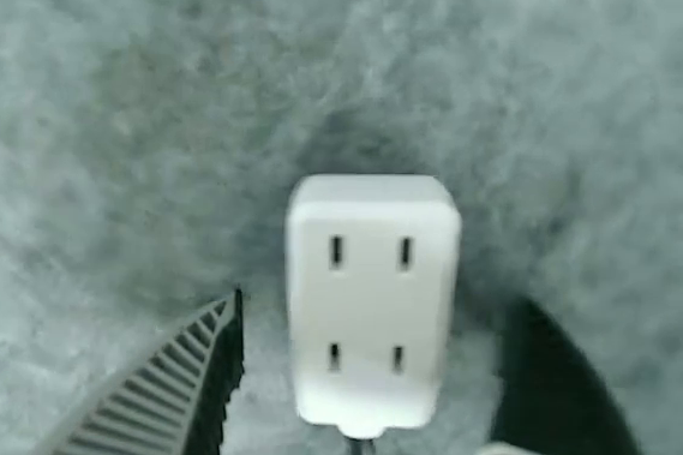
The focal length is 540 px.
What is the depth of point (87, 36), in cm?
11.2
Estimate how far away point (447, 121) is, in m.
0.11
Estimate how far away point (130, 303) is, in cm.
13.3
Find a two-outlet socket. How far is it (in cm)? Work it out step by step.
Position in the image: (372, 241)
Edges: (373, 175), (373, 436)
Apparent size = 436 − 175 = 261 px
Actual size ≈ 5.2 cm
Depth = focal length × actual size / apparent size = 540 × 5.2 / 261 = 10.8 cm
